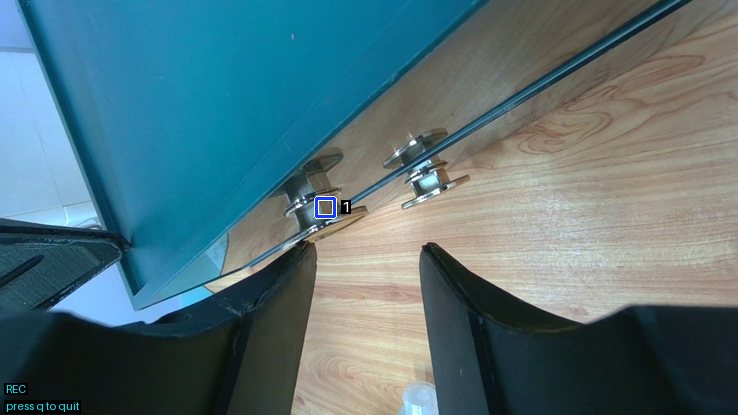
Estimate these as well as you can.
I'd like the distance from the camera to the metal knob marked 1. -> approximately 11.8 cm
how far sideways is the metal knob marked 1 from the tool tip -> 1.2 cm to the left
